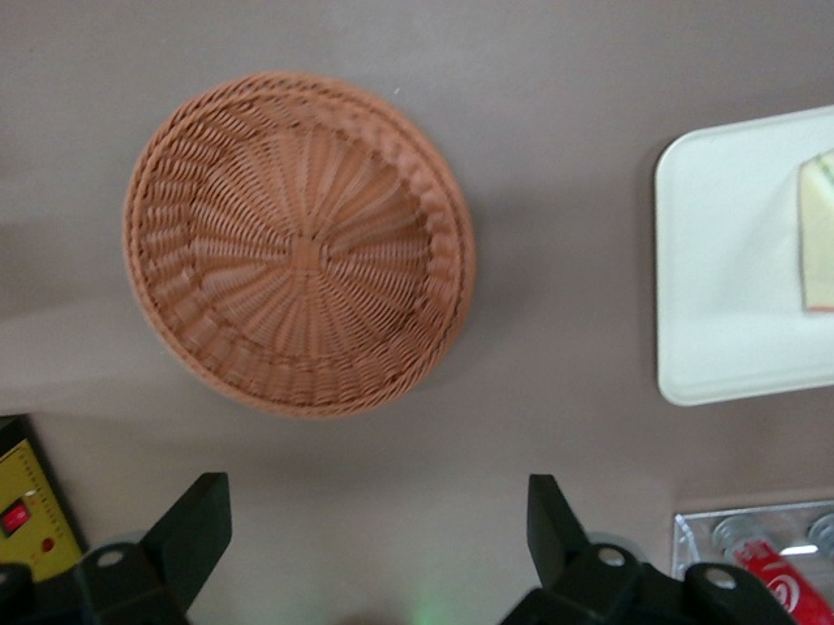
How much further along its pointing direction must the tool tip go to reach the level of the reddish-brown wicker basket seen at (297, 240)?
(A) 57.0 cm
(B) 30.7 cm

B

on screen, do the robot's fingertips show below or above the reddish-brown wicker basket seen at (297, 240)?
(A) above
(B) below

B

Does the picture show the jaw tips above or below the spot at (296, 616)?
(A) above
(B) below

A

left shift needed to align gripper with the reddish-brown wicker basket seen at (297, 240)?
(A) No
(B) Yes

B

